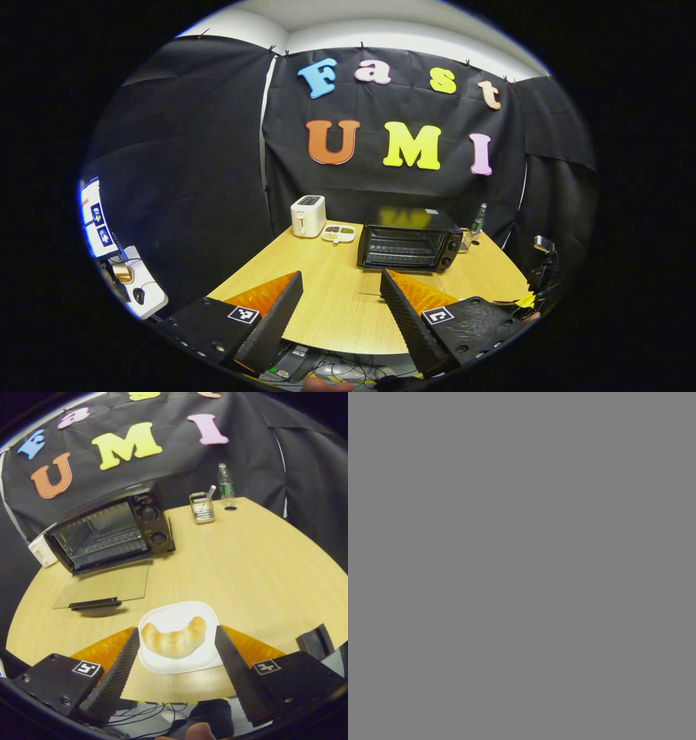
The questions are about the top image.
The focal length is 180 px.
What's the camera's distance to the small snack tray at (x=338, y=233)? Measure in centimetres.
The small snack tray at (x=338, y=233) lies at roughly 74.9 cm from the camera.
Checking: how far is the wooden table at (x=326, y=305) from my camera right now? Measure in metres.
The wooden table at (x=326, y=305) appears at a camera distance of 0.364 m.
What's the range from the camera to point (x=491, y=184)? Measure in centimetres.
From the lens, point (x=491, y=184) is about 78.5 cm away.
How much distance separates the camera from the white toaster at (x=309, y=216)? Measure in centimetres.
The z-distance from the camera to the white toaster at (x=309, y=216) is 67.6 cm.
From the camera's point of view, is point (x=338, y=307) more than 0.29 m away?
yes
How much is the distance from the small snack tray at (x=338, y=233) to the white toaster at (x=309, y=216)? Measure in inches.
The vector from the small snack tray at (x=338, y=233) to the white toaster at (x=309, y=216) has a length of 6.5 in.
